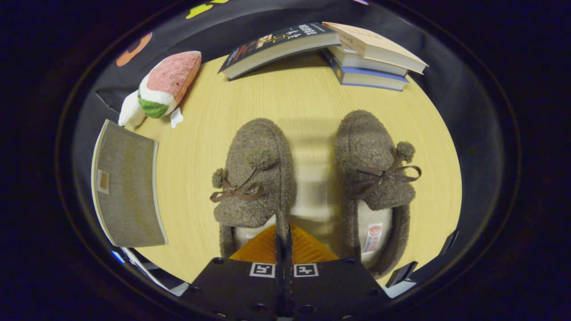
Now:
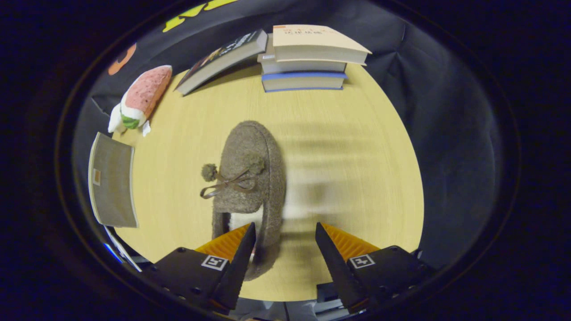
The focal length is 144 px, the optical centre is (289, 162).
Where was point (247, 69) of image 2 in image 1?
[305, 59]
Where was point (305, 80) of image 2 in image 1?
[378, 80]
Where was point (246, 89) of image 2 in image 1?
[318, 79]
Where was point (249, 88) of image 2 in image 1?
[321, 78]
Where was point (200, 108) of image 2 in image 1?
[261, 93]
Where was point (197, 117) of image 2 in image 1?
[262, 103]
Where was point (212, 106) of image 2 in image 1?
[281, 92]
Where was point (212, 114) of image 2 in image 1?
[285, 102]
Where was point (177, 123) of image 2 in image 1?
[228, 110]
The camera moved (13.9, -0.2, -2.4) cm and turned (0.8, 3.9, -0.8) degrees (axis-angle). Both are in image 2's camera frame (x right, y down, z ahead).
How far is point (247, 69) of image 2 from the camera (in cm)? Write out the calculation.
In image 1: (305, 59)
Lens distortion: too large to triangulate
Depth by eye: about 29.5 cm
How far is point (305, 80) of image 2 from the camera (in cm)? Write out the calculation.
In image 1: (378, 80)
Lens distortion: too large to triangulate
Depth by eye: about 23.9 cm
